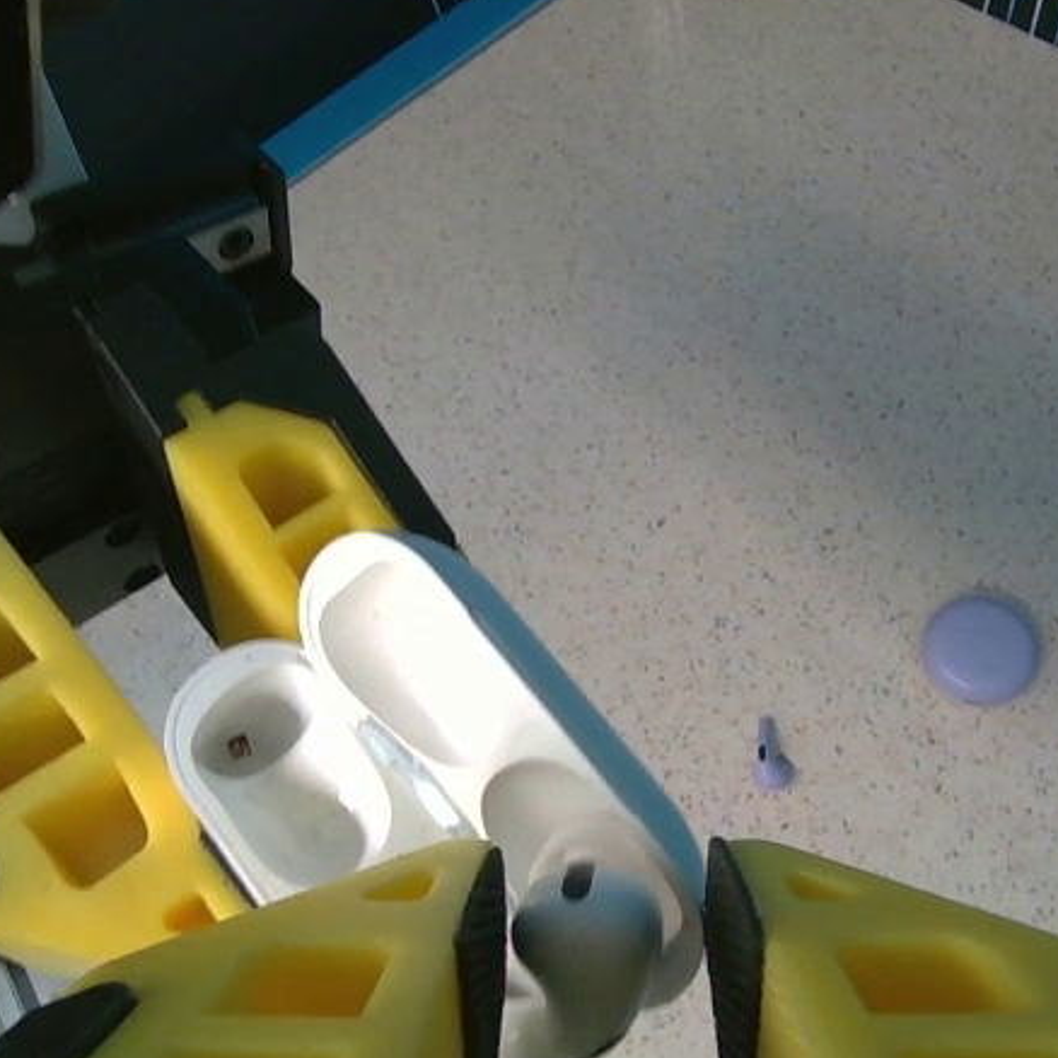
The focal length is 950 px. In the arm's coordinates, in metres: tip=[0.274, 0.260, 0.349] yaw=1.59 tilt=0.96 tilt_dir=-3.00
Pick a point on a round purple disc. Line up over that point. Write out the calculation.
Round purple disc: at (981, 638)
Going straight down, the gripper lands at: (604, 885)
Error right in the image ≈ 0.116 m
Error up in the image ≈ 0.144 m
Image right, in the arm's axes = (cos(yaw), sin(yaw)) = (cos(1.59), sin(1.59)) = (-0.019, 1.000)
Image up, in the arm's axes = (-sin(yaw), cos(yaw)) = (-1.000, -0.019)
Move = error right · image right + error up · image up = 0.116 · (-0.019, 1.000) + 0.144 · (-1.000, -0.019) = (-0.146, 0.113) m
Goal = tip + move = (0.274, 0.260) + (-0.146, 0.113) = (0.128, 0.373) m
Distance to move = √((-0.146)² + 0.113²) = 0.185 m
Lined up before moving (within 0.02 m)? 0.185 ≥ 0.02, so no
